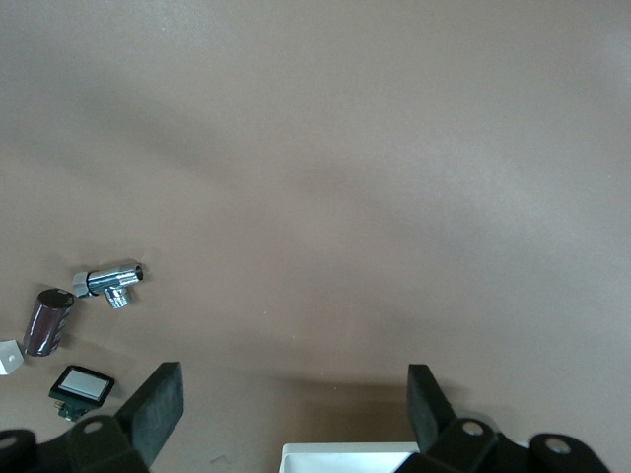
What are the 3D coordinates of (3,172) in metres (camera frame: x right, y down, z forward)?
(-0.271, -0.058, 0.326)

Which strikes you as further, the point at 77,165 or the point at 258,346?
the point at 258,346

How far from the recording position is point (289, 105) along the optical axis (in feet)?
1.064

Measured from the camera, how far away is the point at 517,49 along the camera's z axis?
0.322 meters

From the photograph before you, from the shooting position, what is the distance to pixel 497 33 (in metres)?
0.316

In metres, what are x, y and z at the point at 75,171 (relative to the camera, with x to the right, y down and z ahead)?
(-0.212, -0.060, 0.330)

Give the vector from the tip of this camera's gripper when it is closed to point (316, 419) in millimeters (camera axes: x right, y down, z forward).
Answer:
(8, 151, 290)

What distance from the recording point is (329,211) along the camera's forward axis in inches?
14.21

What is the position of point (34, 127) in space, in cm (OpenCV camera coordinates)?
(-23.7, -9.4, 31.5)

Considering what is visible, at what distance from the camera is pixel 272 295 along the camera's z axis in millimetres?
388

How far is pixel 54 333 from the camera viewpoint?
0.360 m

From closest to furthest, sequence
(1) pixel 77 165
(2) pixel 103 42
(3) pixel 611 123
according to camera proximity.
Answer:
(2) pixel 103 42 → (1) pixel 77 165 → (3) pixel 611 123

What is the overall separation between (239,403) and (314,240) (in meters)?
0.215

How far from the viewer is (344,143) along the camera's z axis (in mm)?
339

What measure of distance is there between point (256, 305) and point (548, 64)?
1.142ft

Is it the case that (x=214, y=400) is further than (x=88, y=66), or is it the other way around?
(x=214, y=400)

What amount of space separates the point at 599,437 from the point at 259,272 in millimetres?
505

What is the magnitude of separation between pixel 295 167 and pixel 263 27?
0.374 feet

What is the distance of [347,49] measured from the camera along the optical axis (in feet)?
1.024

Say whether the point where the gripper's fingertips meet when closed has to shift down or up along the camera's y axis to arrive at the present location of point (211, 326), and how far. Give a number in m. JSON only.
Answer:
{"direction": "down", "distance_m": 0.027}

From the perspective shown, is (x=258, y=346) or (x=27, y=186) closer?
(x=27, y=186)

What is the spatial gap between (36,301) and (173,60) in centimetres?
24.9

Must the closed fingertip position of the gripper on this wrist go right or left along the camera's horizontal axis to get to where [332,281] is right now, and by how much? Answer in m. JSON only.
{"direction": "right", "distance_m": 0.025}

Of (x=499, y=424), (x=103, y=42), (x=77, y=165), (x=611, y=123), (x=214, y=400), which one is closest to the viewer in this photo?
(x=103, y=42)

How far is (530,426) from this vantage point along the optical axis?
0.488 m

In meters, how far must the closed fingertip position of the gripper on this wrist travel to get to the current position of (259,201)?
0.217

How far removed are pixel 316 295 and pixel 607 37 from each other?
345 millimetres
